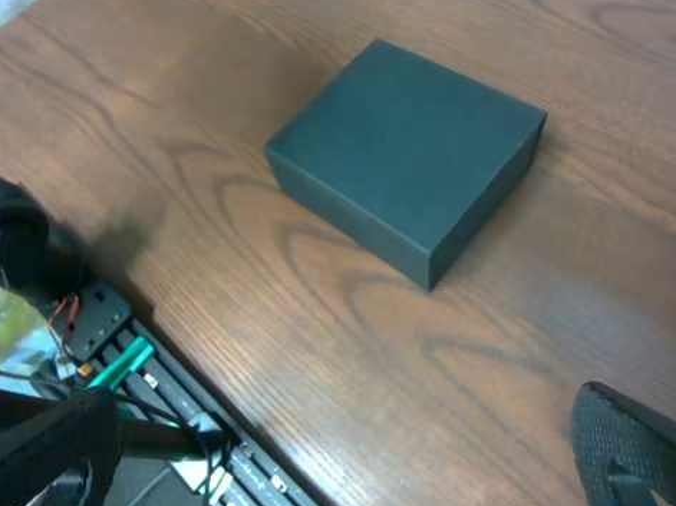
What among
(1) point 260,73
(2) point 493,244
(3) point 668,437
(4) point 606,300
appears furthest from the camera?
(1) point 260,73

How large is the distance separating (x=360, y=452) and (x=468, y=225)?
8.69 inches

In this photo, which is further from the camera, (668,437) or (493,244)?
(493,244)

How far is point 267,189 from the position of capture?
54.1 centimetres

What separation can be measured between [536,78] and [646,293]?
0.912 feet

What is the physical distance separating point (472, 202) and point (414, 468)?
22.8 centimetres

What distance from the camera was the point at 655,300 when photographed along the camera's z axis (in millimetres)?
412

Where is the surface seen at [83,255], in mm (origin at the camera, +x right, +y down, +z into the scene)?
(-300, 3, 548)

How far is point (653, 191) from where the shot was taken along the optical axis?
457 mm

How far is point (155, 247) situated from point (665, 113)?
58.0 cm

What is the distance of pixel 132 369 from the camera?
448 mm

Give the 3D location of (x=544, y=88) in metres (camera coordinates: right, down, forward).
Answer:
(0.240, -0.192, 0.536)

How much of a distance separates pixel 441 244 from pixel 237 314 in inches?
8.74

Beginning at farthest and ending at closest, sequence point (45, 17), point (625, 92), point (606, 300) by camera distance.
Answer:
1. point (45, 17)
2. point (625, 92)
3. point (606, 300)

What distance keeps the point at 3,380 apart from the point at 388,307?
1.299 ft

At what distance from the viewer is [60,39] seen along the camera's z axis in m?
0.749

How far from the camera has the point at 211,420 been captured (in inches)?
16.19

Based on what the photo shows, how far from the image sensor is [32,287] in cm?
44.1

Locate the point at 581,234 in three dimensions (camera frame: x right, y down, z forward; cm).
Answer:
(23.8, -1.8, 45.1)

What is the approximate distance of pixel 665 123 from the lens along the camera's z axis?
48.8 cm

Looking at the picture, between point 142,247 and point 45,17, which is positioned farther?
point 45,17

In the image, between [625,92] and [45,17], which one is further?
[45,17]

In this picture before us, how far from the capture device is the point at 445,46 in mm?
592
